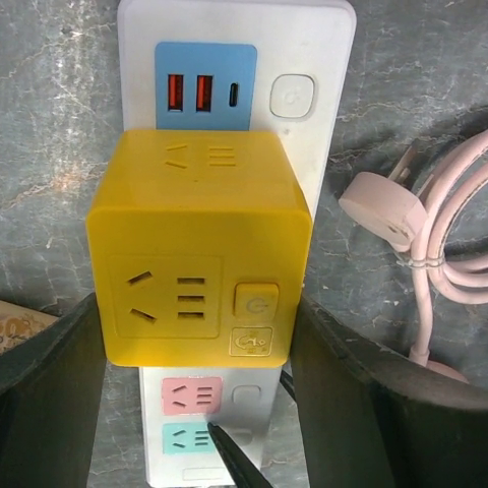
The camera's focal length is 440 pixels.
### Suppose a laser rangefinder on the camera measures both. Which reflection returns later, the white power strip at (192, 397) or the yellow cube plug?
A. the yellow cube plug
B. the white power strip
B.

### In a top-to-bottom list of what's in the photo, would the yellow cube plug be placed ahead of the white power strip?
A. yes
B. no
A.

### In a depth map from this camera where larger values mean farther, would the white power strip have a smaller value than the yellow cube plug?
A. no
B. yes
A.

